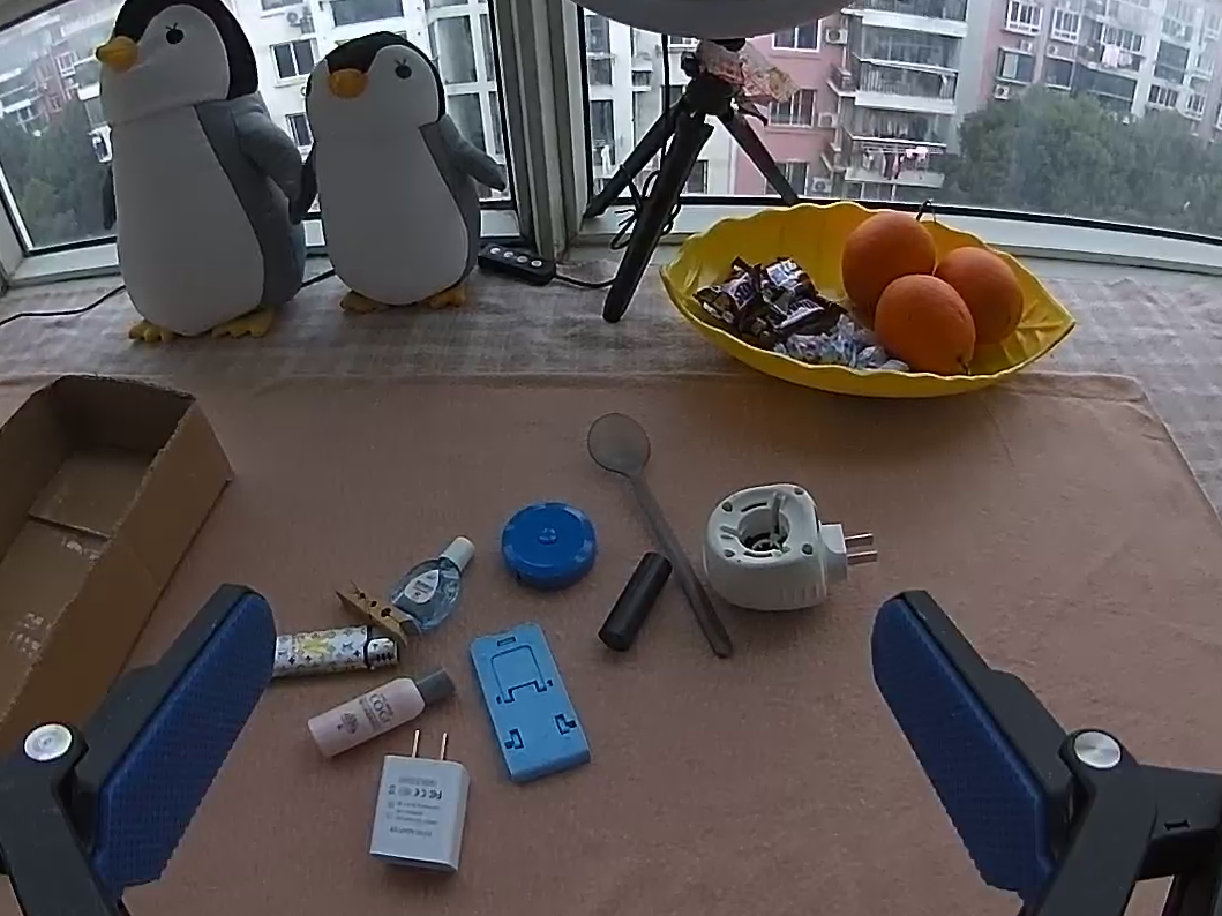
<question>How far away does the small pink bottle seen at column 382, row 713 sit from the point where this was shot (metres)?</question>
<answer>0.292 metres</answer>
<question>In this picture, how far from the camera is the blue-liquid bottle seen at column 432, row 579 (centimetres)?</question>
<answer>35.0 centimetres</answer>
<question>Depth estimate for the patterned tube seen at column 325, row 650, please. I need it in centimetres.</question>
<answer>32.6 centimetres</answer>
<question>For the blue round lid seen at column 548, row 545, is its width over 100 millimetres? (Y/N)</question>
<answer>N</answer>
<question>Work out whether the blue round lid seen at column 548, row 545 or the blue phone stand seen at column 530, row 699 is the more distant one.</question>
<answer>the blue round lid</answer>
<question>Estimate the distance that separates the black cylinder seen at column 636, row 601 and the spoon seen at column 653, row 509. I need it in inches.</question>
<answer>2.7 inches</answer>
